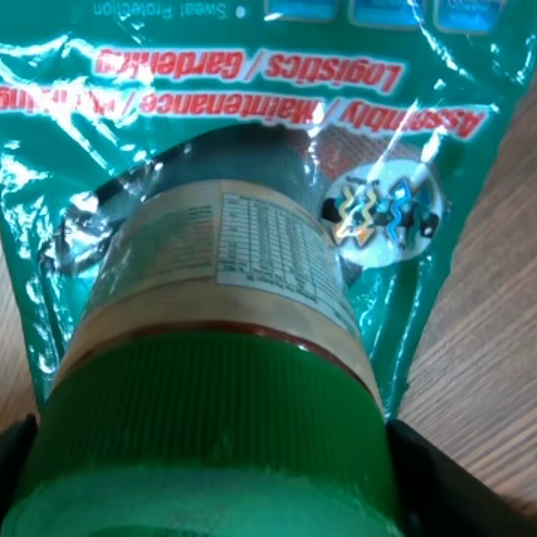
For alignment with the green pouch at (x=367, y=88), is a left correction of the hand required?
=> No.
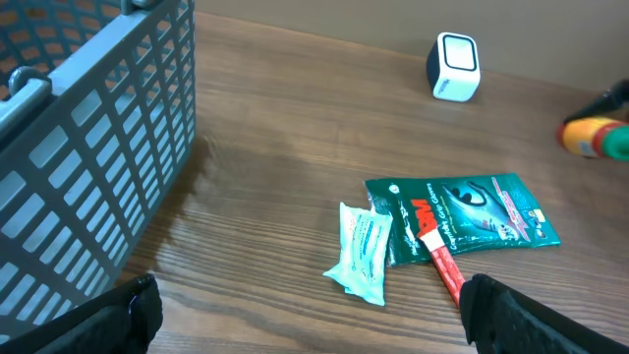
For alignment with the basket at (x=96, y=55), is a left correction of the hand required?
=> Yes.
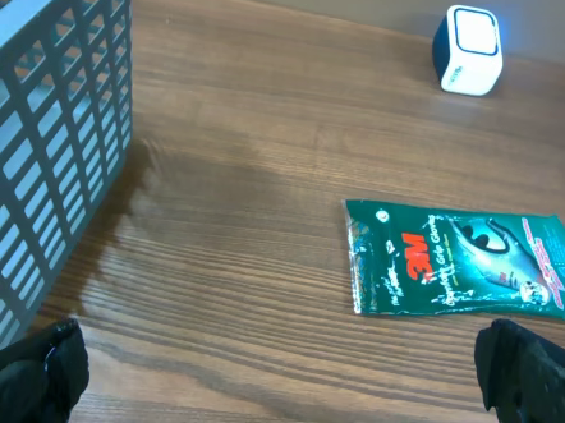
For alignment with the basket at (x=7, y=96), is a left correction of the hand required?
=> Yes.
